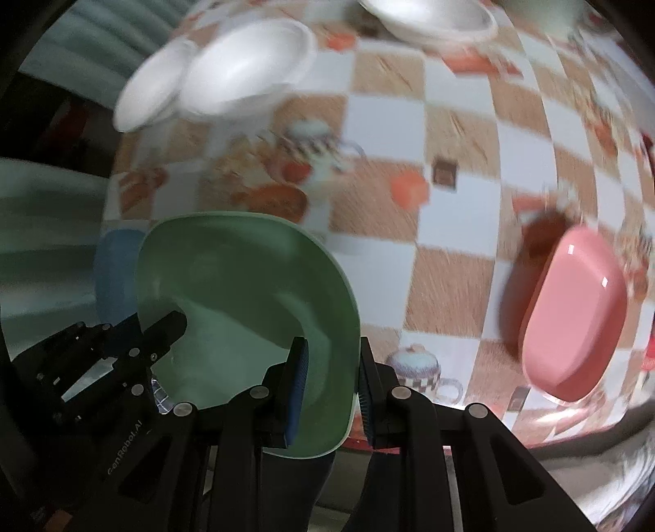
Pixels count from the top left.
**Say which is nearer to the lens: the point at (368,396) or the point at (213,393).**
The point at (368,396), by the look of it.

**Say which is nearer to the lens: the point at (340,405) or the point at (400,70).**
The point at (340,405), by the look of it.

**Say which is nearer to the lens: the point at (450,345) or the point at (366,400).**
The point at (366,400), by the look of it.

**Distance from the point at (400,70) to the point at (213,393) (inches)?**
That's roughly 13.2 in.

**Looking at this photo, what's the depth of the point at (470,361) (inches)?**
Roughly 7.6 in from the viewpoint.

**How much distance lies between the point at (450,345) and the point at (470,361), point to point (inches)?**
roughly 1.1 in

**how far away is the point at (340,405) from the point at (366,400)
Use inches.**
~2.1 in

